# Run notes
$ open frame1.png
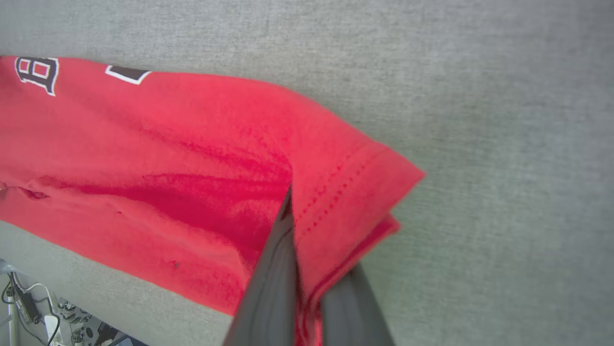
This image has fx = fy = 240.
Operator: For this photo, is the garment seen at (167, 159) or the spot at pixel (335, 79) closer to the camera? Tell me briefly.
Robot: The spot at pixel (335, 79) is closer.
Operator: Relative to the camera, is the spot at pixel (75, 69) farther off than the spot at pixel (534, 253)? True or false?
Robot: true
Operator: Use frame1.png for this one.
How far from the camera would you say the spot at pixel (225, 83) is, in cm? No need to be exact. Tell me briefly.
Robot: Looks like 12 centimetres.
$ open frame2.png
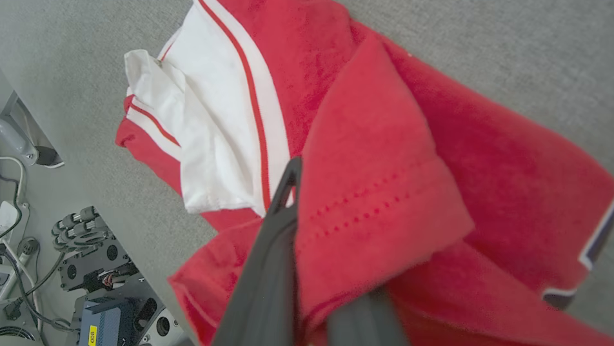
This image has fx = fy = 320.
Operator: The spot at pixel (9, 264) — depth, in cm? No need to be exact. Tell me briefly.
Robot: Looks like 82 centimetres.
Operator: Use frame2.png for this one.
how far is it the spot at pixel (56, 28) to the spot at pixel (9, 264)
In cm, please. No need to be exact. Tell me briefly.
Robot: Estimated: 84 centimetres.
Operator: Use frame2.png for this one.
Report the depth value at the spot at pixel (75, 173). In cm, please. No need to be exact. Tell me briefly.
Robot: I'd estimate 29 centimetres.
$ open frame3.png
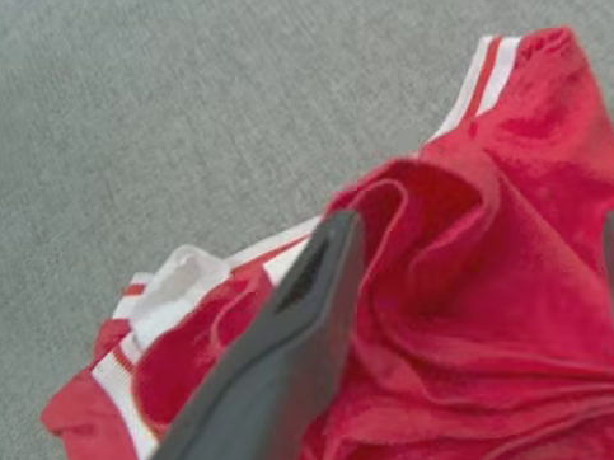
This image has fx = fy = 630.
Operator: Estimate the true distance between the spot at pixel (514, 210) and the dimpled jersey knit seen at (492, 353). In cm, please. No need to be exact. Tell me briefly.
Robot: roughly 3 centimetres
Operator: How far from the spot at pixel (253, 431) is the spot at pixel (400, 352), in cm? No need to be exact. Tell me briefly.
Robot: Straight line: 6 centimetres.
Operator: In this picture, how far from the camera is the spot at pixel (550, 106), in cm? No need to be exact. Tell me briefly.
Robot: Close to 15 centimetres.
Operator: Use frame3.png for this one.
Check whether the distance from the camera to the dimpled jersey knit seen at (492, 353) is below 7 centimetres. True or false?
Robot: false
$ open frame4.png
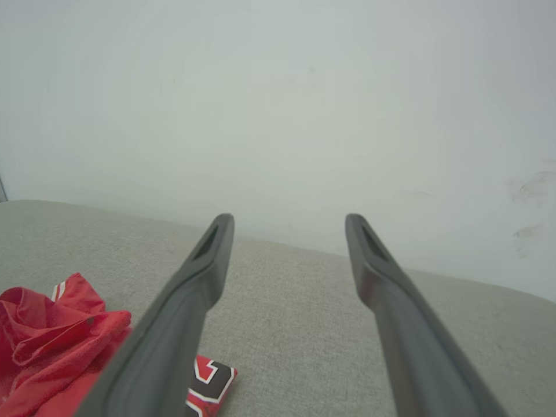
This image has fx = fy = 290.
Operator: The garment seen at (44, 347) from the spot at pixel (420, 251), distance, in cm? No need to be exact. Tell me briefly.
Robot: roughly 62 centimetres
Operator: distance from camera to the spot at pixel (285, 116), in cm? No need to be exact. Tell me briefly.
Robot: Roughly 59 centimetres.
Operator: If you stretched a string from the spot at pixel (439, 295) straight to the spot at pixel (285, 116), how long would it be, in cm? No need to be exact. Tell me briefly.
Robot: Close to 43 centimetres.
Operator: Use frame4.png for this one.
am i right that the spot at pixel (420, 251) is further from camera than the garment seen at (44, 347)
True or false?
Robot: true
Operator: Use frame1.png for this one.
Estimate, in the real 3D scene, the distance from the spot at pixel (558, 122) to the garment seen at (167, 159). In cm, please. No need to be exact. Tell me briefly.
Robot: About 20 centimetres.
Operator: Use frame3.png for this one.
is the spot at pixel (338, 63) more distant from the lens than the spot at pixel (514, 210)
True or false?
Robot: true
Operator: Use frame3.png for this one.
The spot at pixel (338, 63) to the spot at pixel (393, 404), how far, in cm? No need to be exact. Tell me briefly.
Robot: It comes to 13 centimetres.
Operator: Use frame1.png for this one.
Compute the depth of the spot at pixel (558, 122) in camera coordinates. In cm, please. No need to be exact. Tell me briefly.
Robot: Roughly 9 centimetres from the viewpoint.
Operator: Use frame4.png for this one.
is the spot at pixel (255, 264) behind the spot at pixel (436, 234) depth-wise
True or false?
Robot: false
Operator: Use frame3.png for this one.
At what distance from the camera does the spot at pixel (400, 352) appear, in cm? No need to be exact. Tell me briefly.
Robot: The depth is 13 centimetres.
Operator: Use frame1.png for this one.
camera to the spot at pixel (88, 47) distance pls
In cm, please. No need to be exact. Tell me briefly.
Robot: It's about 16 centimetres away.
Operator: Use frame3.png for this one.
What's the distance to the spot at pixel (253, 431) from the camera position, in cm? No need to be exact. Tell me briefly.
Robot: It's 7 centimetres away.
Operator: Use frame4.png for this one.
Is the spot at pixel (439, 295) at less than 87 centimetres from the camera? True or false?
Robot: true
